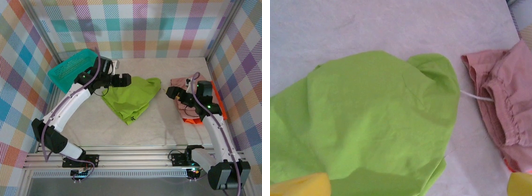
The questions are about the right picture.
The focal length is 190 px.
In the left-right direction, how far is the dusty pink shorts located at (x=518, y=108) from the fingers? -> 24.7 cm right
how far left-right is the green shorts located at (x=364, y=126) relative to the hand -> 8.2 cm left
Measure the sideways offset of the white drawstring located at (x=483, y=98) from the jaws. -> 16.3 cm right
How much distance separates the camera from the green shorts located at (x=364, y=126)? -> 28.1 cm
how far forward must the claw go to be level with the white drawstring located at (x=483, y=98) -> 35.3 cm
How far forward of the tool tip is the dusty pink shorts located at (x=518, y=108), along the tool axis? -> 33.8 cm
